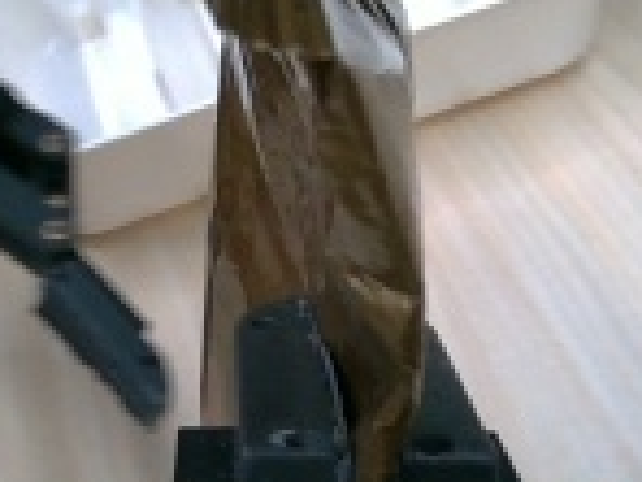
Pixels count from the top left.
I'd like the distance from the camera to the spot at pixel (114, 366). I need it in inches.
7.9
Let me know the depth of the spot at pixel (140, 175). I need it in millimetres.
326
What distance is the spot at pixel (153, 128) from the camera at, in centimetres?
30.9
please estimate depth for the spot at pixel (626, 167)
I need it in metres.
0.336
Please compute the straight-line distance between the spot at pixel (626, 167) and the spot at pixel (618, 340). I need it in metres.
0.072
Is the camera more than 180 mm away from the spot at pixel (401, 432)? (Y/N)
N
